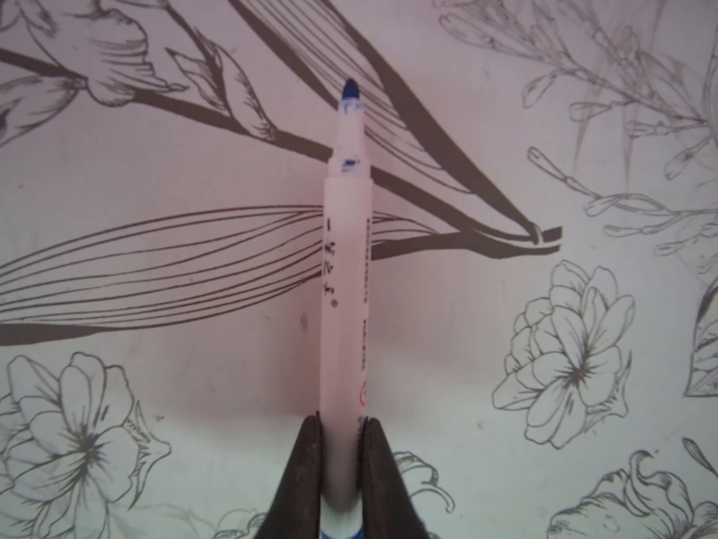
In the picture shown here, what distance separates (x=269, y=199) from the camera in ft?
0.330

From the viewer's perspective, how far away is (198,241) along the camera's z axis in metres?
0.097

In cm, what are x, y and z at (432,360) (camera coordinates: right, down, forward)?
(2.6, 3.1, 11.2)

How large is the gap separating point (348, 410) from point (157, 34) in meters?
0.125

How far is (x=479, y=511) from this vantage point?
0.117 m

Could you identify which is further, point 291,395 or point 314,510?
point 291,395

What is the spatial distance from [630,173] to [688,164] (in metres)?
0.025

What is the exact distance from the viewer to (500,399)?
0.117m

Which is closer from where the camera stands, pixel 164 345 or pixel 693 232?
pixel 164 345

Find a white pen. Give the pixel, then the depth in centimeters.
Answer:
(343, 288), 7.8 centimeters

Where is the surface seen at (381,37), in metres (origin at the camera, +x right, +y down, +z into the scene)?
(0.008, -0.076, 0.105)

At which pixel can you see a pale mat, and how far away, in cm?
(113, 153), 9.2 cm

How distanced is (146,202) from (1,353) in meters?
0.063

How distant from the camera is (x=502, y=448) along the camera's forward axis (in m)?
0.118

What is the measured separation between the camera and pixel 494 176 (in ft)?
0.372

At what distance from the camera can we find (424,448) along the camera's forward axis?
113mm

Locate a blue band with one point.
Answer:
[358, 536]

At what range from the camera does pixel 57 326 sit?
91mm

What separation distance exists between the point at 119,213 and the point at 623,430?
0.648 ft

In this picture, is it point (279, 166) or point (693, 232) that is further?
point (693, 232)
